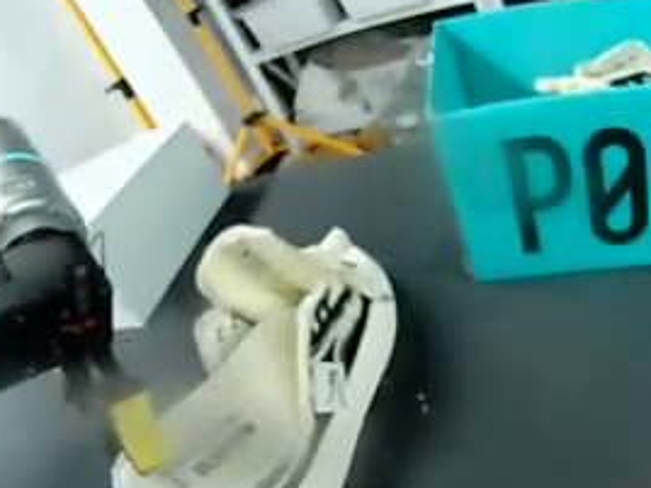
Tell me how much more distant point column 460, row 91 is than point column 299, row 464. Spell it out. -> Two hundred fifty-one millimetres
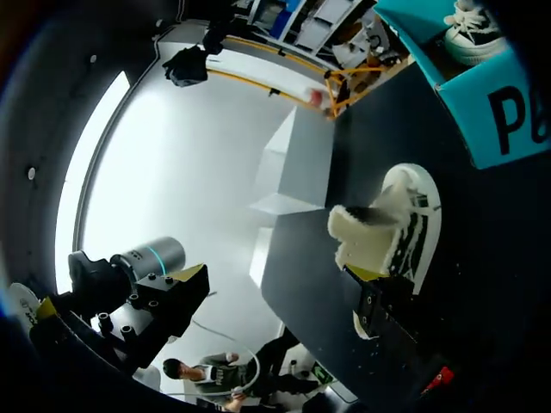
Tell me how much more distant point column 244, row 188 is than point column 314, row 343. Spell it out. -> One thousand three hundred seventy-two millimetres
